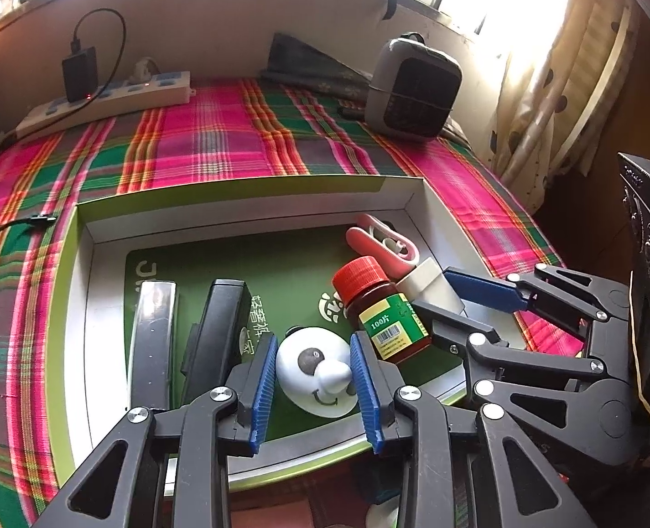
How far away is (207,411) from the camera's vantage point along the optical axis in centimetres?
6.5

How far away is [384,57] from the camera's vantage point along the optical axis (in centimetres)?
25.5

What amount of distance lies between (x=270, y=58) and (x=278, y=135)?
0.223m

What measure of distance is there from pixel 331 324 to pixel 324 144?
0.633ft

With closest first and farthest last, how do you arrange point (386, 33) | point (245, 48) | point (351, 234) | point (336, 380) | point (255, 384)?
point (255, 384), point (336, 380), point (351, 234), point (245, 48), point (386, 33)

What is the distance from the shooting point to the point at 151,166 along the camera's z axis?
0.190 metres

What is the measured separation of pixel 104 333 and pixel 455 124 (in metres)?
0.555

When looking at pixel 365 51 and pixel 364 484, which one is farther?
pixel 365 51

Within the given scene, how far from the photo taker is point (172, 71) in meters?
0.303

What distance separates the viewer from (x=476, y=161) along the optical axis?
0.394m

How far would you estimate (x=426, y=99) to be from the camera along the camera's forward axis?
285 mm

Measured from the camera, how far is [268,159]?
23.0 centimetres

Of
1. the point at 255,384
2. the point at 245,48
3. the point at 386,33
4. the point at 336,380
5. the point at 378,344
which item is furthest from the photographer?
the point at 386,33

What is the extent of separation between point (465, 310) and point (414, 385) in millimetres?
70

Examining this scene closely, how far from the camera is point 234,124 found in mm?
259

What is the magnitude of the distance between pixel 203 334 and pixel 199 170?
0.495 ft

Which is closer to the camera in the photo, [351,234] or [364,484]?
[364,484]

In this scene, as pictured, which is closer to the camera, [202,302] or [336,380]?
[336,380]

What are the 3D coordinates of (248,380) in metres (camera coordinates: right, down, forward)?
(-0.024, 0.037, 0.082)

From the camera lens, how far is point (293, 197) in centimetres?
17.3

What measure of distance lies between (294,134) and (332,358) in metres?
0.234

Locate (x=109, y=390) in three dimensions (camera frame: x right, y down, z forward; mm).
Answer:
(-102, 60, 94)

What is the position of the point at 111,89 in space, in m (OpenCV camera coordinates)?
(-0.266, -0.224, 0.225)
